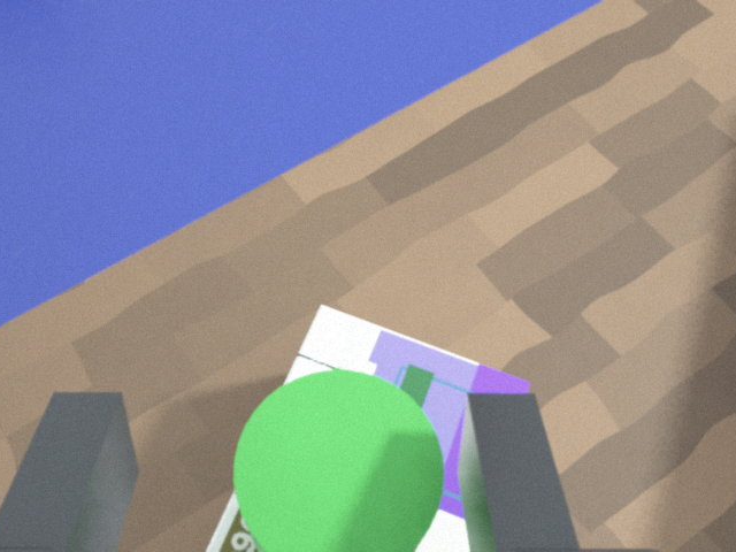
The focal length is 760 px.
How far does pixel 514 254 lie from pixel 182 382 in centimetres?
12.3

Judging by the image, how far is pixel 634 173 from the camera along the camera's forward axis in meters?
0.294

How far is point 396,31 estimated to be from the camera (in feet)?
5.119

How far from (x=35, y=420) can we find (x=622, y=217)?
0.214 m

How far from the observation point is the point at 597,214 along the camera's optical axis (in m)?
0.284

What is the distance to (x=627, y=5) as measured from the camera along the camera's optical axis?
33.9cm

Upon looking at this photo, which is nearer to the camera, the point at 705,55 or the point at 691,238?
the point at 691,238

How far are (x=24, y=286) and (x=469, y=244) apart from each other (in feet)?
3.723

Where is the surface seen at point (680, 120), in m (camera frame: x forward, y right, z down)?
(0.308, 0.124, -0.062)

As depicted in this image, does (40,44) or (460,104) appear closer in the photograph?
(460,104)

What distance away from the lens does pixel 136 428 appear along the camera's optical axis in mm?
236

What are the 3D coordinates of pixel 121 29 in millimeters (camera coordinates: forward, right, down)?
(1526, -497, -497)

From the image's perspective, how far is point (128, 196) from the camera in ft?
4.377

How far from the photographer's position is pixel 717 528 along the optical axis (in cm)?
23.1

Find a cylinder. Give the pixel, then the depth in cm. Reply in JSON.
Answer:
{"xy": [338, 467], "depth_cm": 15.1}

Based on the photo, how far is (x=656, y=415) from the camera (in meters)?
0.247

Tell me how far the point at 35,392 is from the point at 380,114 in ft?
4.158
